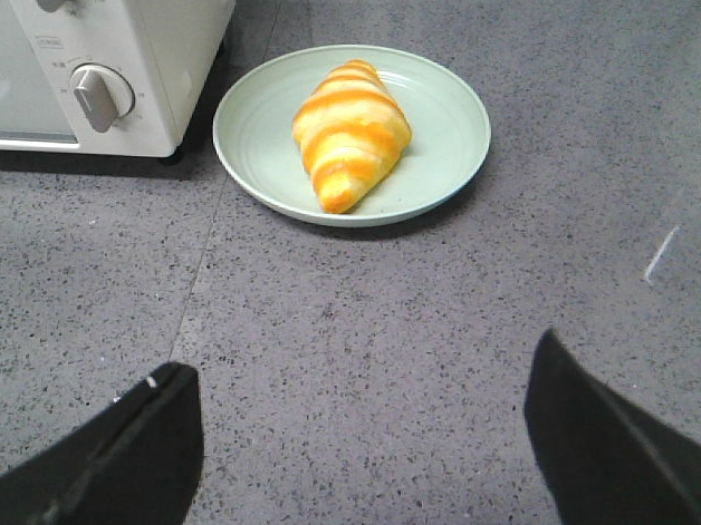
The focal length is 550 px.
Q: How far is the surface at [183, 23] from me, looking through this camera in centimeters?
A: 36.2
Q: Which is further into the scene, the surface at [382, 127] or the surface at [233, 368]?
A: surface at [382, 127]
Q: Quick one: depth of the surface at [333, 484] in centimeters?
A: 26.5
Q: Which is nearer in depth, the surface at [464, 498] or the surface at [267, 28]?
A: surface at [464, 498]
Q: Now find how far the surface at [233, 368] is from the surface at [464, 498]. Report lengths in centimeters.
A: 13.4
